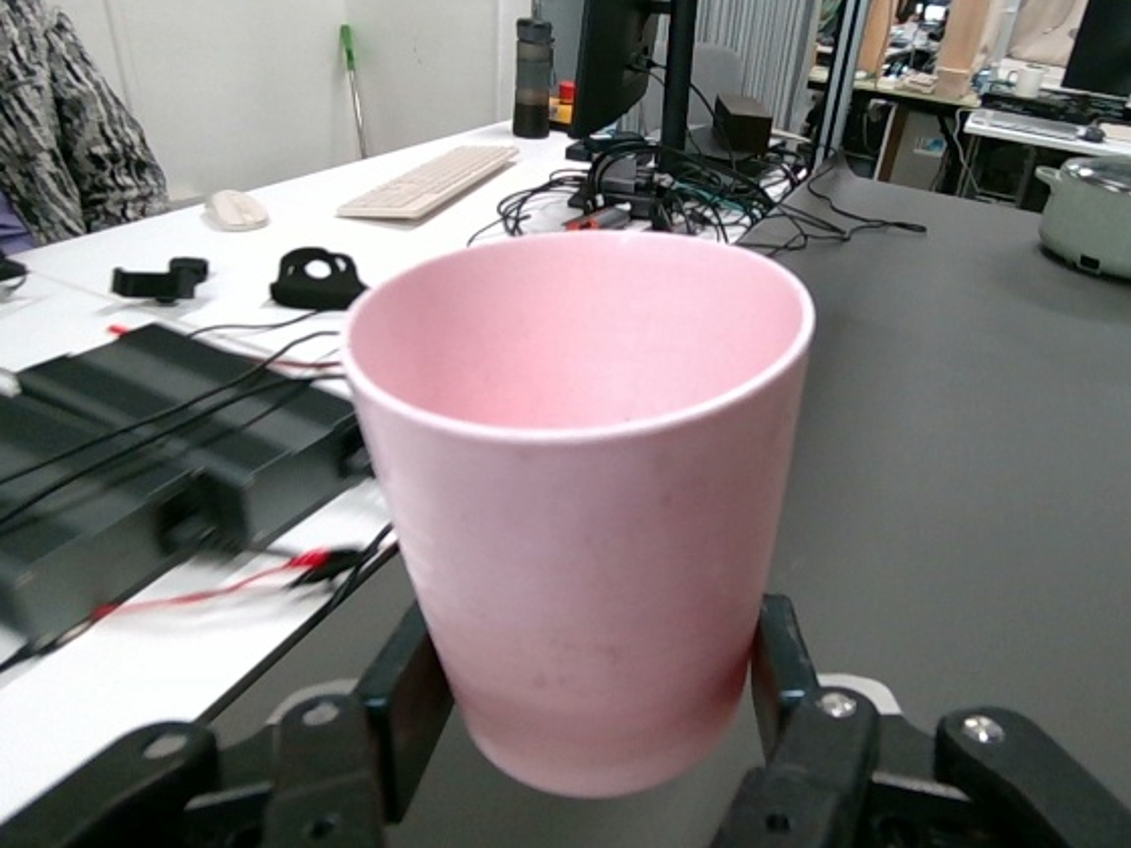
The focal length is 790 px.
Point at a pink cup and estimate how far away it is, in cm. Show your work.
Position in the image: (576, 398)
Edge pixels: (504, 769), (596, 232)
Apparent span = √((596 − 504)² + (769 − 232)²) = 545 px
Real span ≈ 9.3 cm
Distance = focal length × real span / apparent span = 790 × 9.3 / 545 = 13.5 cm
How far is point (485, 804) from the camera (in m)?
0.383
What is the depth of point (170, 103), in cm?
208.6
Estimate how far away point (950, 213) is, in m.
1.444
